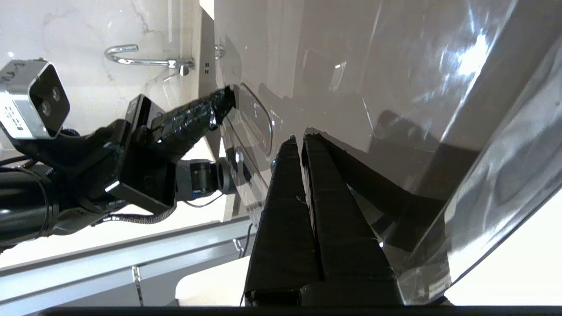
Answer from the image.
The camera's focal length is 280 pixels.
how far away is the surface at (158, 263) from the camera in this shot about 34.6 inches
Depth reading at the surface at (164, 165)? about 10.1 inches
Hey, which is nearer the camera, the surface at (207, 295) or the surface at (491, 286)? the surface at (491, 286)
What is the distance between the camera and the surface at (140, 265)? about 34.1 inches
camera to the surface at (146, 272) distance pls about 34.2 inches
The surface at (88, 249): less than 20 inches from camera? no
